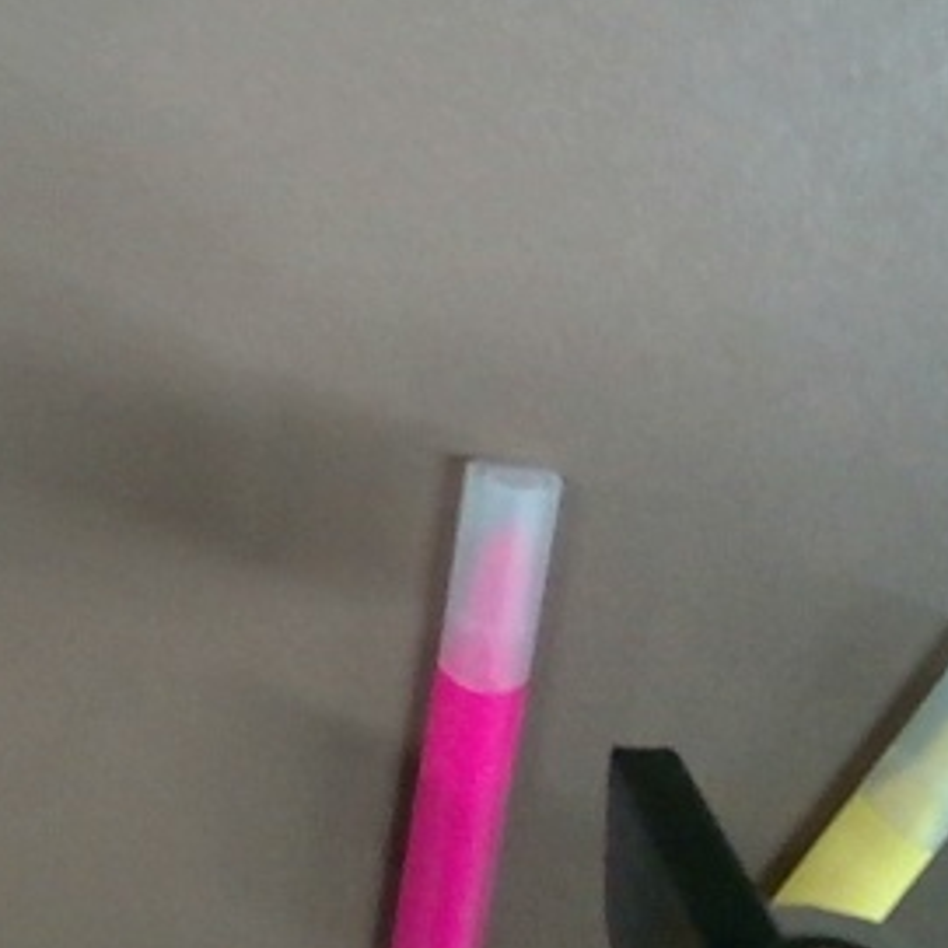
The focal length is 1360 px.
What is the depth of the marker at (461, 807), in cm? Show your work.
True size ≈ 1.6 cm
Endpoints: (412, 800), (505, 815)
Size in the image = √((505 - 412)² + (815 - 800)²) = 94 px
Depth = focal length × true size / size in the image = 1360 × 1.6 / 94 = 23.1 cm
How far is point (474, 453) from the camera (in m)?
0.226
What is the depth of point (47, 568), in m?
0.234
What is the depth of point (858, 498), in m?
0.225
